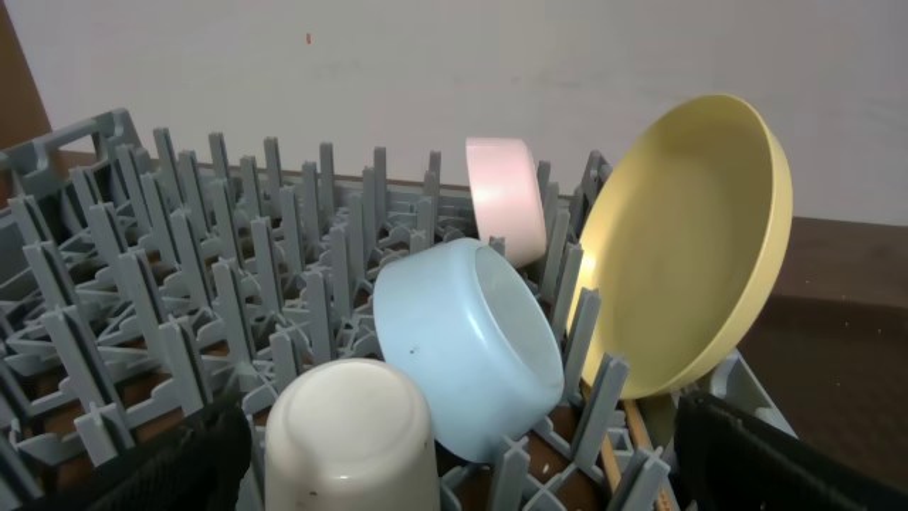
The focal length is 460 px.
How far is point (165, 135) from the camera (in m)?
0.419
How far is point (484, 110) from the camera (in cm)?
56.7
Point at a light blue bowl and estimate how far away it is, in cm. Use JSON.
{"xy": [464, 331], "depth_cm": 19.9}
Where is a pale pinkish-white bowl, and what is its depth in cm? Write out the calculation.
Pixel: (500, 158)
Edges: (495, 137), (518, 266)
Size in pixels = √((518 − 495)² + (266 − 137)²) = 131 px
Real size ≈ 10.2 cm
Depth = focal length × real size ÷ size in pixels = 460 × 10.2 ÷ 131 = 35.8 cm
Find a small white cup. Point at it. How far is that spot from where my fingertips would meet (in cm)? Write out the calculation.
Where the fingertips would meet: pixel (452, 419), depth ≈ 9.5 cm
Small white cup: pixel (348, 433), depth ≈ 15.6 cm
Forward = object depth − fingertip depth = 15.6 − 9.5 = 6.1 cm
Right of the fingertips ≈ -3.6 cm
Down from the fingertips ≈ 2.6 cm
Straight-line distance = √(forward² + right² + down²) = √(6.1² + (-3.6)² + 2.6²) = 7.5 cm
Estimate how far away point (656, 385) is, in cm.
23.3
